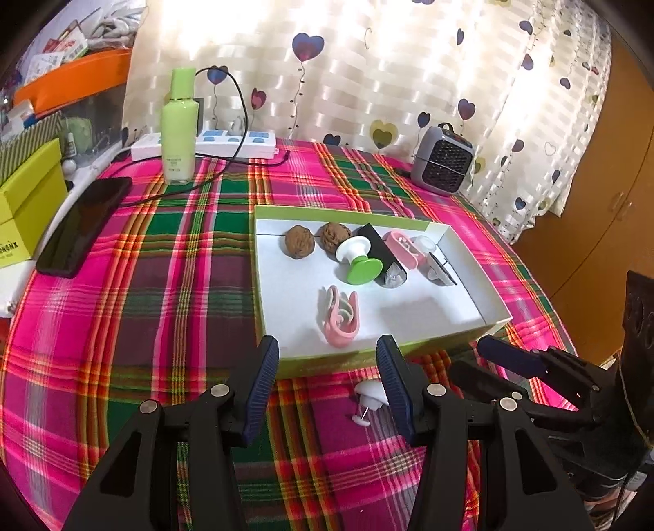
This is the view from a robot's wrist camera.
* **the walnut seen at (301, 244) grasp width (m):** 0.025
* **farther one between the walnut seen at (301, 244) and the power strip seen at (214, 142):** power strip
